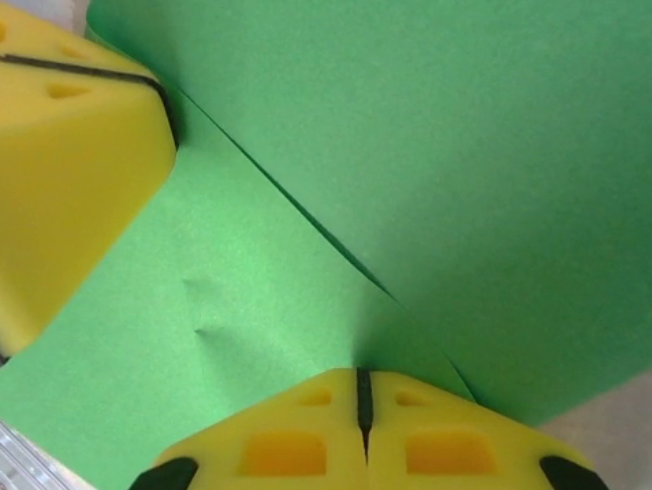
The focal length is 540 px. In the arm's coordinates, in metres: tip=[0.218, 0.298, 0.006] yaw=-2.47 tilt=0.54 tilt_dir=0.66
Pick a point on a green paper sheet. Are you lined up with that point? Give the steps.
Green paper sheet: pixel (517, 77)
Going straight down, the gripper lands at: (370, 396)
Gap right in the image ≈ 0.020 m
Gap up in the image ≈ 0.057 m
Image right, in the arm's axes = (cos(yaw), sin(yaw)) = (cos(-2.47), sin(-2.47)) = (-0.783, -0.622)
Image up, in the arm's axes = (-sin(yaw), cos(yaw)) = (0.622, -0.783)
Move = gap right × image right + gap up × image up = 0.020 × (-0.783, -0.622) + 0.057 × (0.622, -0.783) = (0.020, -0.057) m
New position = tip + move = (0.218, 0.298) + (0.020, -0.057) = (0.238, 0.241) m
Length of the move = √(0.020² + (-0.057)²) = 0.060 m
Lined up (within 0.02 m)? 0.060 ≥ 0.02, so no
